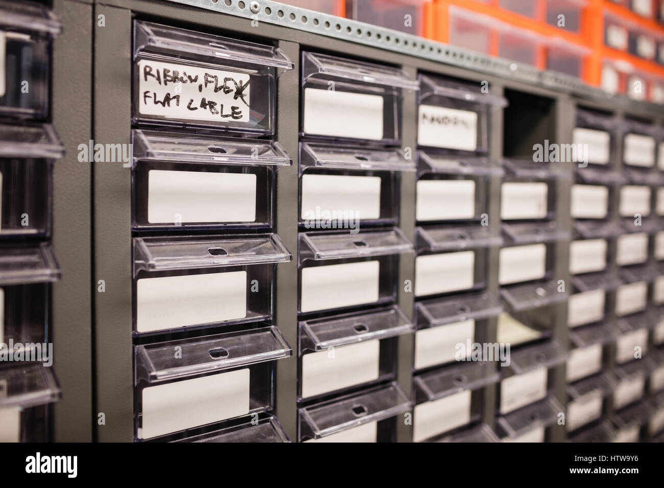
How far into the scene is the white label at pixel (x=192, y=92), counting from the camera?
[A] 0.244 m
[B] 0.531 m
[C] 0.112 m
[A]
